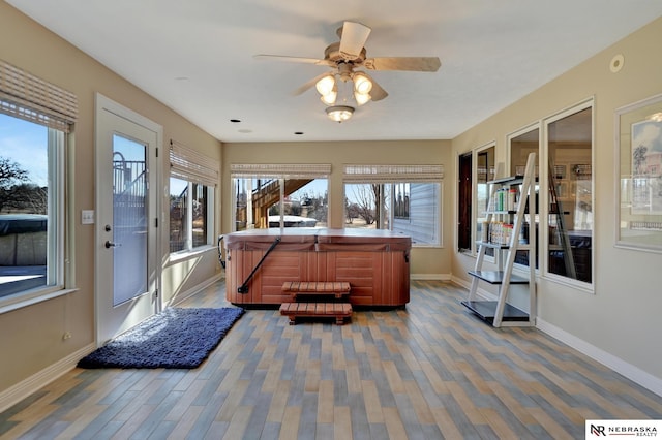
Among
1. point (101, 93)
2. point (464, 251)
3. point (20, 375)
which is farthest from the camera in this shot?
point (464, 251)

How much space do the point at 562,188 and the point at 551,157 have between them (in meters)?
0.33

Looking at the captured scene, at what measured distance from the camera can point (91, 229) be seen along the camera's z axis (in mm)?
2775

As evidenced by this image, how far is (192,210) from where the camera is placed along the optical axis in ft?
16.9

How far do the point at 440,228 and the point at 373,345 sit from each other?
3495 mm

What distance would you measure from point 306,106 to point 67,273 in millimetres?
2897

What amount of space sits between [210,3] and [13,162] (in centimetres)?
162

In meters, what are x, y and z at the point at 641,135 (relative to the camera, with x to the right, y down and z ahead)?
(2.16, -0.58, 2.36)

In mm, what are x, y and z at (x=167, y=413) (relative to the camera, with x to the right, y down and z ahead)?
(-959, 1135, 1988)

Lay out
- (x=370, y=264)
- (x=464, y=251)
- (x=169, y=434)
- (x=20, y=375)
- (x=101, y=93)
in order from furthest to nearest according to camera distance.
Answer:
1. (x=464, y=251)
2. (x=370, y=264)
3. (x=101, y=93)
4. (x=20, y=375)
5. (x=169, y=434)

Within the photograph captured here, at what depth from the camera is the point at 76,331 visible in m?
2.62

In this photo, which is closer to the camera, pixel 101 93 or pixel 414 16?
pixel 414 16

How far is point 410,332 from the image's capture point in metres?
3.36

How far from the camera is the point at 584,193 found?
295 centimetres

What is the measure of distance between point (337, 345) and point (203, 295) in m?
2.55

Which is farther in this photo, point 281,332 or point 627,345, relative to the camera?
point 281,332

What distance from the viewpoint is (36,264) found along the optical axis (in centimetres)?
238

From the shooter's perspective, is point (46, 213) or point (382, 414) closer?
point (382, 414)

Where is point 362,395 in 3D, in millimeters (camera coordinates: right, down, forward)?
(203, 1128, 2186)

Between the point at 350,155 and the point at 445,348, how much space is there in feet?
12.7

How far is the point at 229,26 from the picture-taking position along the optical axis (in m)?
2.33

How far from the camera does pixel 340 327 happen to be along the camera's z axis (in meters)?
3.46

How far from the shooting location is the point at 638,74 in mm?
2377
